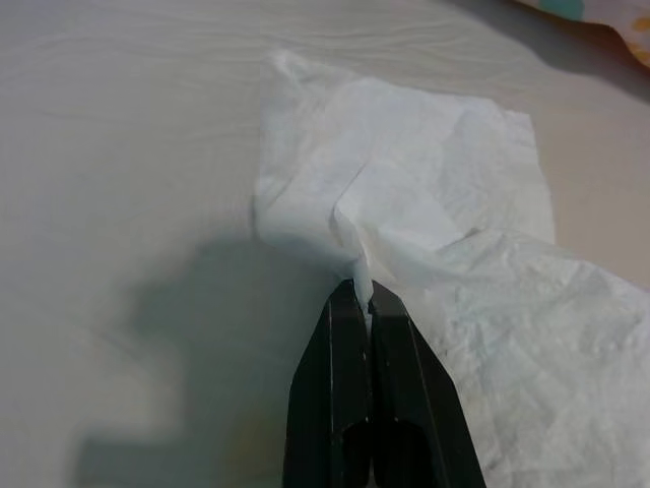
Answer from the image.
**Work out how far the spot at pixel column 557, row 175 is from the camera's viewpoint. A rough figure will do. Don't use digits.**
Thirteen centimetres.

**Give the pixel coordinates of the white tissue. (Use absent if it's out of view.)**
column 427, row 234

